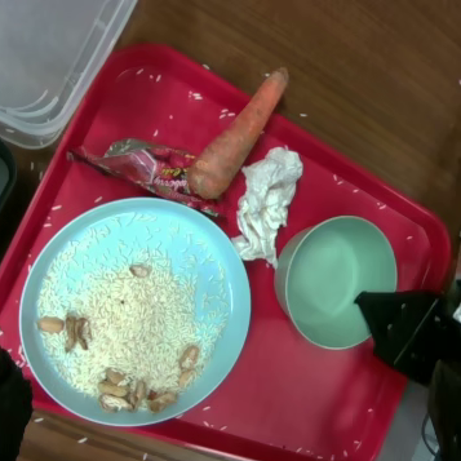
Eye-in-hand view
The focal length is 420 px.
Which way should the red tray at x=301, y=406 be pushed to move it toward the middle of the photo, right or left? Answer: left
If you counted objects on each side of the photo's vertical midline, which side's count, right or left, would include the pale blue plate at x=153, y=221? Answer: left
